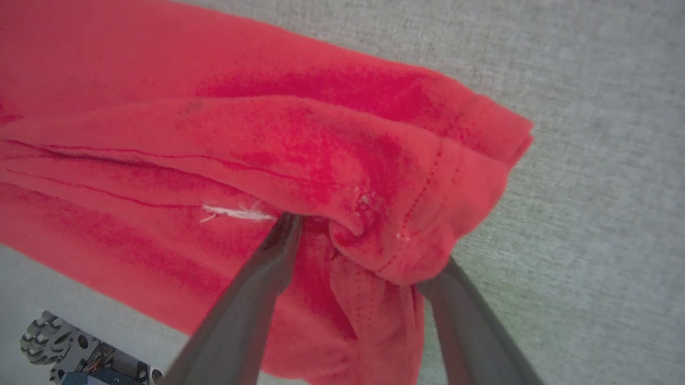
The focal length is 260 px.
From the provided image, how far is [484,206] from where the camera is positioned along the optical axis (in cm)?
7.9

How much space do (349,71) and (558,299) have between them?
107 mm

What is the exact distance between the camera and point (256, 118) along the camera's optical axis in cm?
9.4

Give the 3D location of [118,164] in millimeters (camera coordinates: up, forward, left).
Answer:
(12, 110, 97)

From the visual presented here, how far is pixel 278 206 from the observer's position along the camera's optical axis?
0.315 feet

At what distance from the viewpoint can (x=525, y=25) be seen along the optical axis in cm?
7.7

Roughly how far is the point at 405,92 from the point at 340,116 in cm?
2.3

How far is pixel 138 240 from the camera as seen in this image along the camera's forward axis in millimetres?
118

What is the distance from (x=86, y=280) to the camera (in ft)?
0.420

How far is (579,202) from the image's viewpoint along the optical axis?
0.272 feet

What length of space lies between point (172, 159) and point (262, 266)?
0.062m

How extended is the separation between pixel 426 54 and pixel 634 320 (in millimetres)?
115

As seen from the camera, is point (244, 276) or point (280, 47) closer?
point (244, 276)

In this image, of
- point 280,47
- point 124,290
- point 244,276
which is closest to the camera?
point 244,276

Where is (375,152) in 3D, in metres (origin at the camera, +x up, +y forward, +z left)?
(0.013, 0.085, -0.011)

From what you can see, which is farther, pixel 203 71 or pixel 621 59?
pixel 203 71

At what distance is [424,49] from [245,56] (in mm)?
64

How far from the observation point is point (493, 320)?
0.064m

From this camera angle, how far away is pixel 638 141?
0.251 ft

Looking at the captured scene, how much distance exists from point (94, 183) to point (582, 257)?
0.192 meters

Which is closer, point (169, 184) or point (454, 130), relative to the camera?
point (454, 130)

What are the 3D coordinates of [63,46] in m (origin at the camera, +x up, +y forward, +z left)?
(0.064, 0.108, 0.123)

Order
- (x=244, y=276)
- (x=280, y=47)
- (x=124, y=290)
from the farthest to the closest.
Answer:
(x=124, y=290) → (x=280, y=47) → (x=244, y=276)
